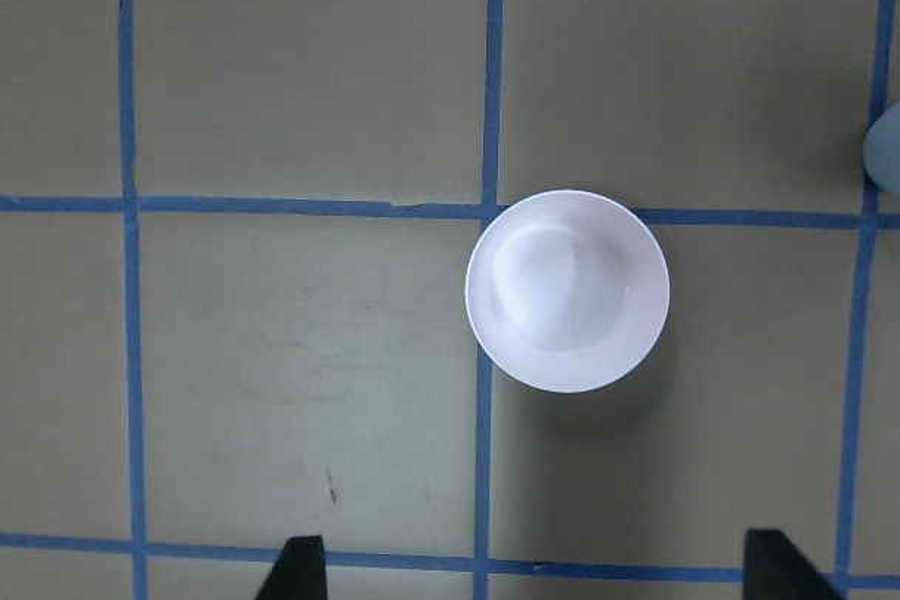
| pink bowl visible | yes |
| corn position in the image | not in this picture |
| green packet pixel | not in the image |
